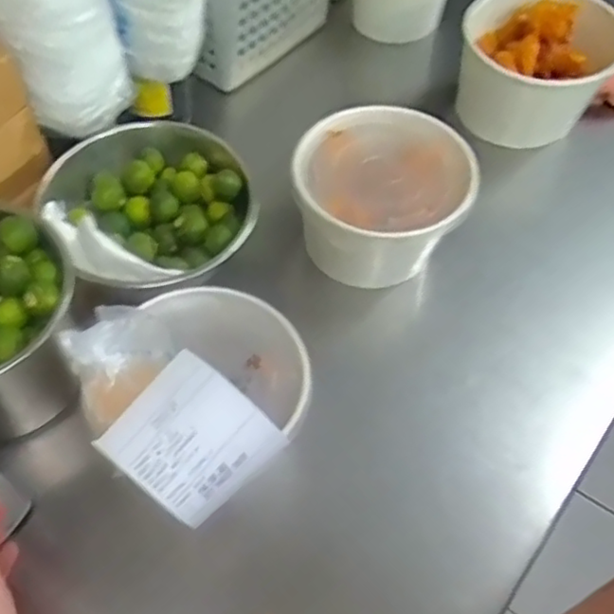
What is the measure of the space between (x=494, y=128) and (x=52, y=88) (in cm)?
40.2

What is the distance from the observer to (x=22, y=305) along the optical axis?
40.4 centimetres

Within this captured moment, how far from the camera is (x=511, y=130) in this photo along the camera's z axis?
654 millimetres

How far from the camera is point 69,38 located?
470 mm

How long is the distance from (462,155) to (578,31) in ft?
0.721

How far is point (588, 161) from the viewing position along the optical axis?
0.687 meters

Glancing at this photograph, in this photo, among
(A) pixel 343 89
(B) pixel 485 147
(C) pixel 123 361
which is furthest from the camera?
(A) pixel 343 89

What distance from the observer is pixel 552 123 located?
649mm

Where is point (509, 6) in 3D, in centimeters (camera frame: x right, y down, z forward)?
(18.2, -27.5, 67.4)

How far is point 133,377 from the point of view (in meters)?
0.370

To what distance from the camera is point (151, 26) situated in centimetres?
53.4

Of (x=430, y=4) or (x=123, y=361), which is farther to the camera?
(x=430, y=4)

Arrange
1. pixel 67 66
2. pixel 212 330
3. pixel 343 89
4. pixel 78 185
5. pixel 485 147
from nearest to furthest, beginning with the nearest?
pixel 212 330 → pixel 67 66 → pixel 78 185 → pixel 485 147 → pixel 343 89

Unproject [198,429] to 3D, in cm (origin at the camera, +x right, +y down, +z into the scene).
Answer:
(-6.3, 7.2, 35.8)

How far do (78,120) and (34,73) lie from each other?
0.048m

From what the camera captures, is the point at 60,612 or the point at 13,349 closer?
the point at 13,349

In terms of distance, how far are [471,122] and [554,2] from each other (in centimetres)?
11.3

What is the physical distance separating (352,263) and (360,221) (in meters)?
0.051

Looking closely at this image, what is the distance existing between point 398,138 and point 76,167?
27.5 centimetres

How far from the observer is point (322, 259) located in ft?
1.801

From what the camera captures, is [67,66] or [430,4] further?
[430,4]

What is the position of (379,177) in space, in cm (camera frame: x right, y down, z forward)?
(5.3, -9.7, 53.0)

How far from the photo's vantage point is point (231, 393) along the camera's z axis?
0.367 m
